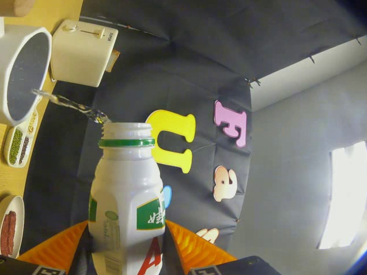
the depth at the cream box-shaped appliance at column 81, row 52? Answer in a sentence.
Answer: The depth is 398 millimeters.
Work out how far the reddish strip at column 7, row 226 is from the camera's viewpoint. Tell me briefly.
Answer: Maybe 224 millimeters.
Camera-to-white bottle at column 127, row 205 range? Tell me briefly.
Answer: Close to 98 millimeters.
